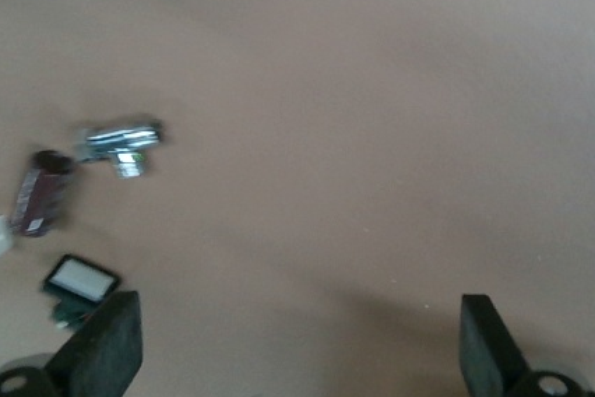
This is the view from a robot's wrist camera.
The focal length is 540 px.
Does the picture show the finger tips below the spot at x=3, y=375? No.
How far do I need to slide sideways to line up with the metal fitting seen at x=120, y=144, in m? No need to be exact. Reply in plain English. Taken left-right from the claw, the metal fitting seen at x=120, y=144 is located 0.14 meters to the left.
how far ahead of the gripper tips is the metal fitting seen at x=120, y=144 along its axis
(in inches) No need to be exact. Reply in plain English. The remaining forward travel before the fingers are even with the metal fitting seen at x=120, y=144 is 9 inches.
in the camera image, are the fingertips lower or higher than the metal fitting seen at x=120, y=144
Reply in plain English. The fingertips are lower in the camera image.
